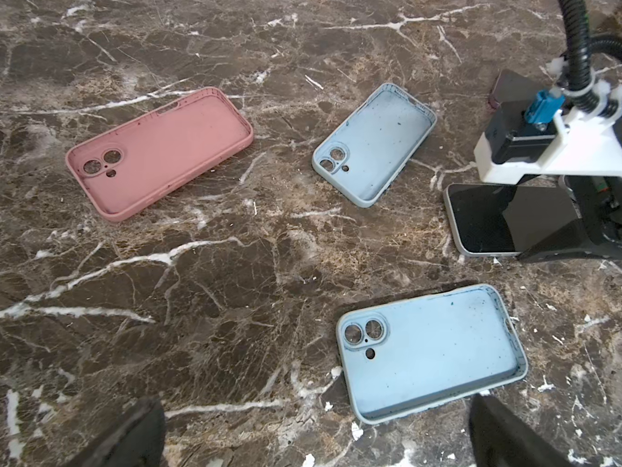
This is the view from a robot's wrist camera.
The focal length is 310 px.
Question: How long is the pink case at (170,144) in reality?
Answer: Around 0.150 m

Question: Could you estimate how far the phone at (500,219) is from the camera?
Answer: Around 0.306 m

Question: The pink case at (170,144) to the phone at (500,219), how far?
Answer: Around 0.324 m

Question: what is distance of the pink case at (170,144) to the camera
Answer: Around 0.284 m

